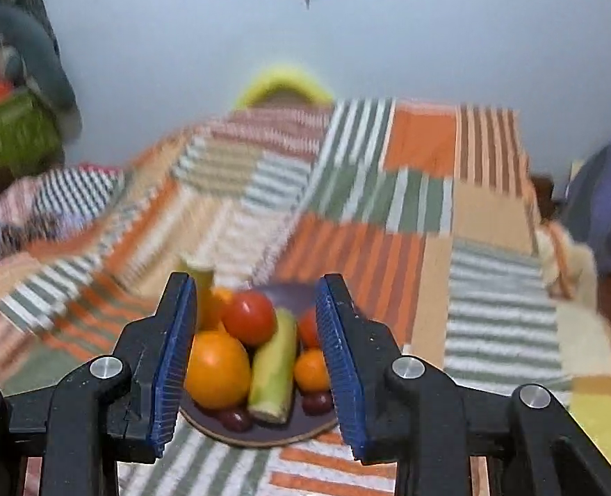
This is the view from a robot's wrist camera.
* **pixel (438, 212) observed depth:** 56.7 centimeters
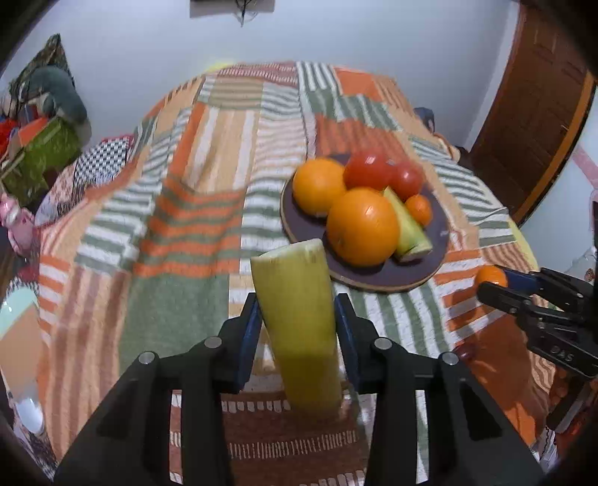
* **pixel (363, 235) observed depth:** 17.0 centimeters
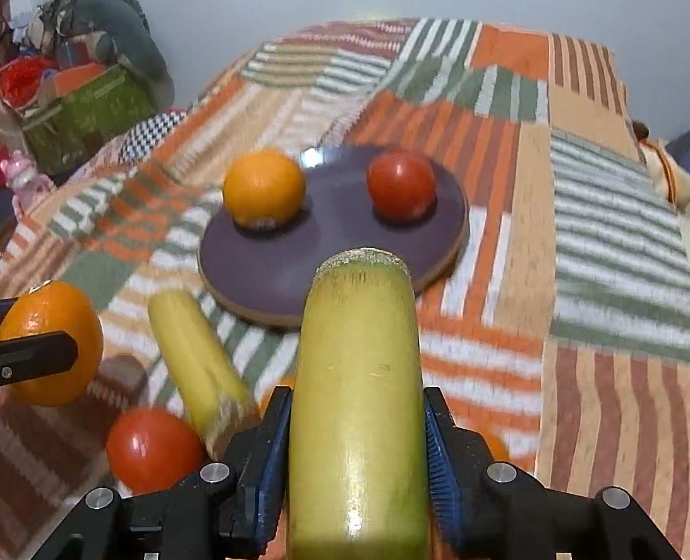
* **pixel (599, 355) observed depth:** 18.6 centimeters
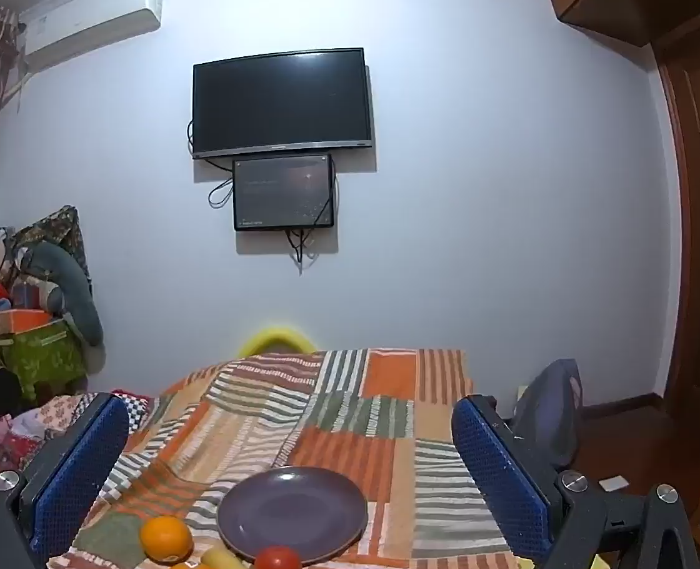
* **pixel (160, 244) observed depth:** 153.6 centimeters
